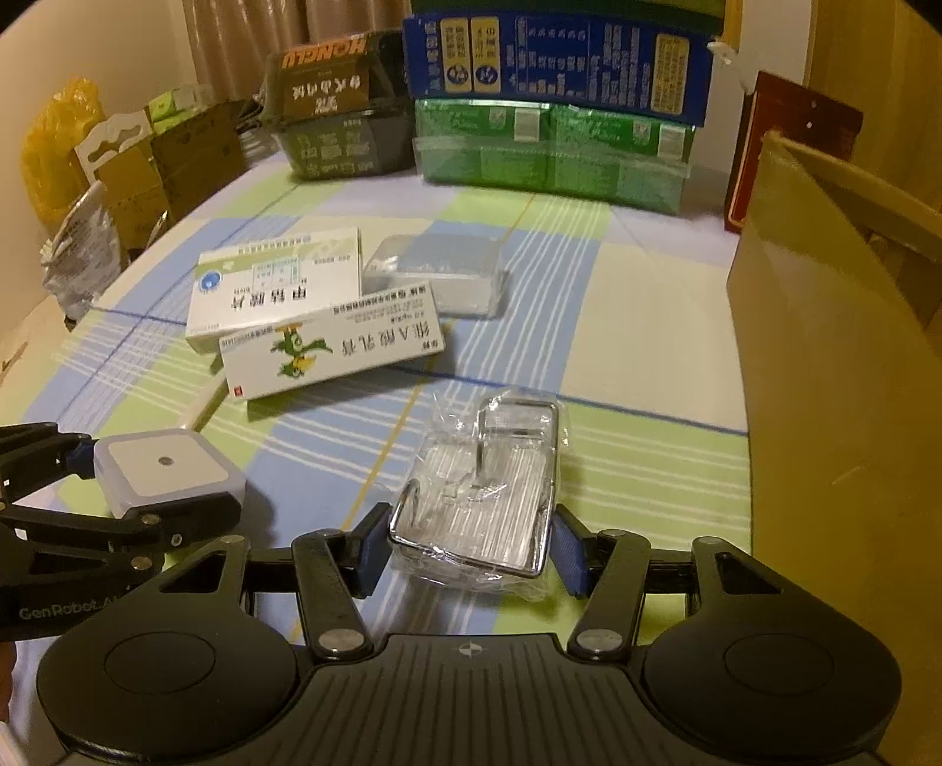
Planning a pinch grasp: is the cardboard box at (390,325) narrower than the 2 in finger gap? (Y/N)
Answer: Y
I'd like to know the distance between the cardboard box at (390,325) and the blue round logo at (211,280).
Answer: Around 5.6 in.
